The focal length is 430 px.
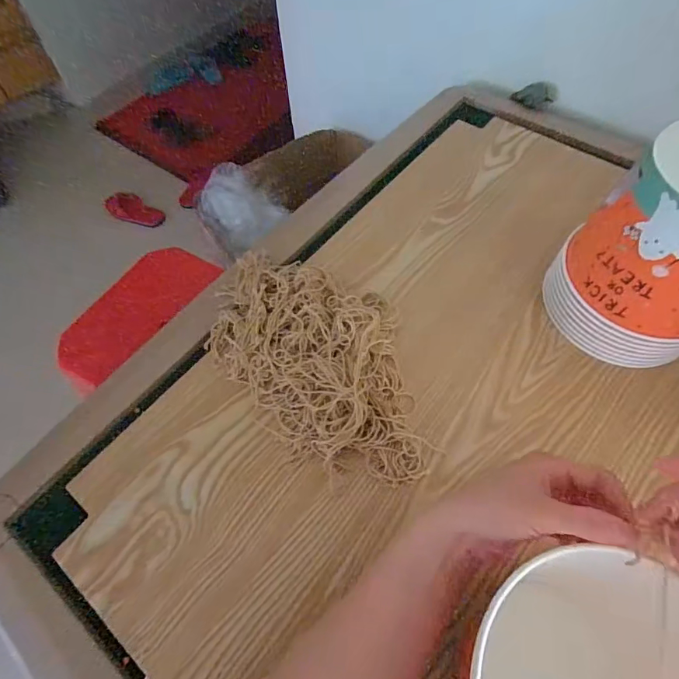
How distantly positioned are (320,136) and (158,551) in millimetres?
889

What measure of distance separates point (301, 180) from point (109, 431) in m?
0.700

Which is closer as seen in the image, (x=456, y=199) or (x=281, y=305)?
(x=281, y=305)

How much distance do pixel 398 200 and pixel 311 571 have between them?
449mm

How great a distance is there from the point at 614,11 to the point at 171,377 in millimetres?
897

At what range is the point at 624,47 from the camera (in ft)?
2.327

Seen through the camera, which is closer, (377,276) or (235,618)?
(235,618)

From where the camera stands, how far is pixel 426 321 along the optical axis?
19.04 inches

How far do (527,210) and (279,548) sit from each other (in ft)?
1.618

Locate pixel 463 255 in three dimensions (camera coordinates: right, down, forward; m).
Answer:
(0.152, -0.103, 0.530)

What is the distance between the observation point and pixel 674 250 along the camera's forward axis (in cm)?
34.4

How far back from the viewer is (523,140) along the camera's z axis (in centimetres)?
63.1

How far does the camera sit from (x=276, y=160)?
0.951m

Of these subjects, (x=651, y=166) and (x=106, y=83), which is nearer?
(x=651, y=166)

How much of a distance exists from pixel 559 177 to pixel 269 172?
0.592 m

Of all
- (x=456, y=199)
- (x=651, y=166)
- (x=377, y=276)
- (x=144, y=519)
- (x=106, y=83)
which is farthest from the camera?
(x=106, y=83)

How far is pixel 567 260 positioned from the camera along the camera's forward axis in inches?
17.92

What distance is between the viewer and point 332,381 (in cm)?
40.2

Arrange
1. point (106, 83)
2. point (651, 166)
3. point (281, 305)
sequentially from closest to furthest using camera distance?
point (651, 166) < point (281, 305) < point (106, 83)

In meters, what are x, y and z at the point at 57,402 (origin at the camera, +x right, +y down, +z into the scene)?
(-0.299, 0.066, 0.459)

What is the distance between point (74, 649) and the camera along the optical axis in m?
0.332

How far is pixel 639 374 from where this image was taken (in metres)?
0.446

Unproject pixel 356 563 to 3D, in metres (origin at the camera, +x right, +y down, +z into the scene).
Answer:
(0.014, 0.194, 0.375)
